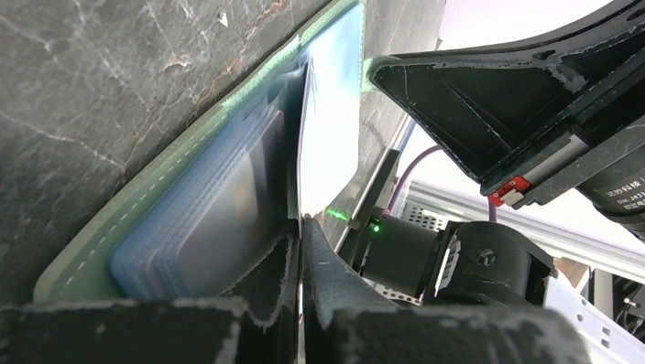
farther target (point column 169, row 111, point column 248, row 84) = point column 248, row 84
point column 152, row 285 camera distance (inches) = 3.2
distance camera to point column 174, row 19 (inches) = 3.1
